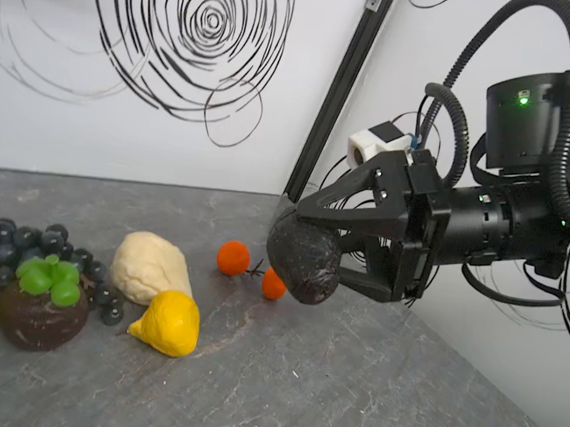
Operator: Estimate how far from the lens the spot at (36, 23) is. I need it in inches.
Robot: 20.9 in.
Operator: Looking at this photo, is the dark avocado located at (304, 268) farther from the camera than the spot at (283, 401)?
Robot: No.
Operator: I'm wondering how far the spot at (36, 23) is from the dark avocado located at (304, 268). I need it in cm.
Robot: 46.1 cm.
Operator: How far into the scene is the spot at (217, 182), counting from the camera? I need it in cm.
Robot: 81.1 cm.
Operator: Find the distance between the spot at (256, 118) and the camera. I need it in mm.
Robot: 804 mm.
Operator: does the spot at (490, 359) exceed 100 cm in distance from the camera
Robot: No.
